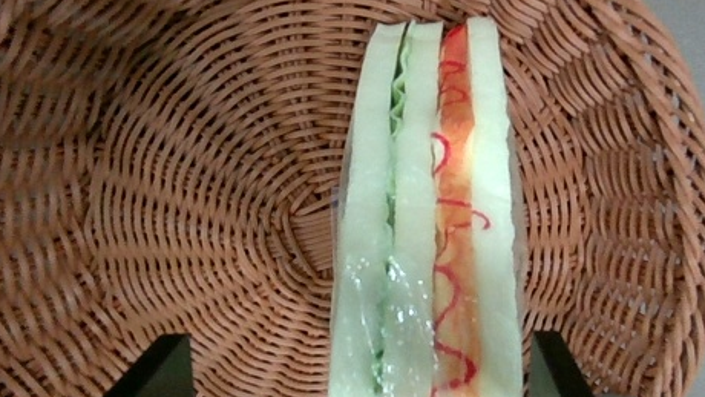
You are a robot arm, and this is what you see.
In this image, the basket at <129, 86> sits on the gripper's left.
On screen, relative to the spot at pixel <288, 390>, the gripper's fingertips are higher.
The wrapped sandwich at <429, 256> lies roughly 2.6 centimeters from the fingertips.
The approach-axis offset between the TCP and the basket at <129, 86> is 9.0 centimeters.
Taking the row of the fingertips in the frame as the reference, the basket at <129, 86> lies above it.
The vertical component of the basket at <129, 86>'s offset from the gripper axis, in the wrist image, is 6.6 centimeters up.
